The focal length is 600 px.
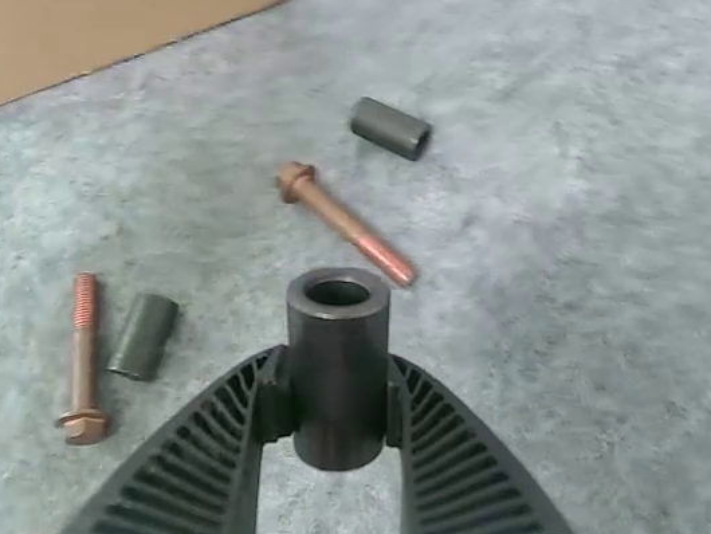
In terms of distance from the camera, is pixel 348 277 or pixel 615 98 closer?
pixel 348 277

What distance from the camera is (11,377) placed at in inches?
10.44

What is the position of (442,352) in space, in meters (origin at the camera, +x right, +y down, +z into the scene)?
(0.034, 0.034, 0.237)

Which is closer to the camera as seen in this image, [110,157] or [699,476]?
[699,476]

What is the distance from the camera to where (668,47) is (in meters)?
0.273

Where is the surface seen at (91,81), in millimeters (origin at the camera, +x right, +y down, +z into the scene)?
(-140, -99, 328)

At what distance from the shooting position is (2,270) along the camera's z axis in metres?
0.288

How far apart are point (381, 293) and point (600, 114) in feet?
0.632

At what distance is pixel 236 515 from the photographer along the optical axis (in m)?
0.088

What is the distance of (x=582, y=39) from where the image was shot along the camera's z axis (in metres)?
0.283

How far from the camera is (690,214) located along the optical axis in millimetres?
241

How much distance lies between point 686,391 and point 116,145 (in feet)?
0.907

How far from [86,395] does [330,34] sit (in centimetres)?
20.6

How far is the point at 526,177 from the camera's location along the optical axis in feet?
0.851

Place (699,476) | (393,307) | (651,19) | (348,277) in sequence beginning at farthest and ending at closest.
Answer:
(651,19) → (393,307) → (699,476) → (348,277)

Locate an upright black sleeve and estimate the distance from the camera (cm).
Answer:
[340,354], 11.3 cm

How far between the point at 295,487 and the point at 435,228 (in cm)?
11.8

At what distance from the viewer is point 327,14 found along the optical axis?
0.318m
